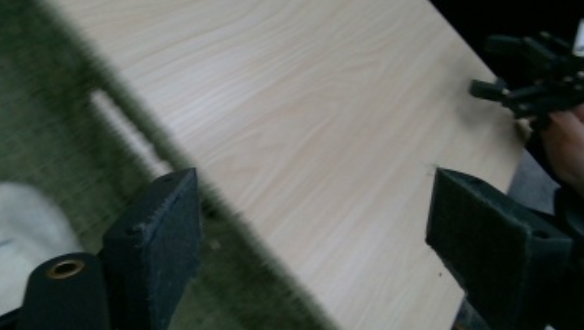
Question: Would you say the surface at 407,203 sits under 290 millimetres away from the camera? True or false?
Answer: false

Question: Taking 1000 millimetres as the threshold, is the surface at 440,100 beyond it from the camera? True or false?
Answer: false

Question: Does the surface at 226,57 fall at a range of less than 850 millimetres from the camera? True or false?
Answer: true

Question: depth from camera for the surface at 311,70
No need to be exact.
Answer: about 395 millimetres

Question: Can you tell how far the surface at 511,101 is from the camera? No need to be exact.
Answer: about 450 millimetres

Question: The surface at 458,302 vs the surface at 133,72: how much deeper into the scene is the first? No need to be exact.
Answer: about 72 millimetres

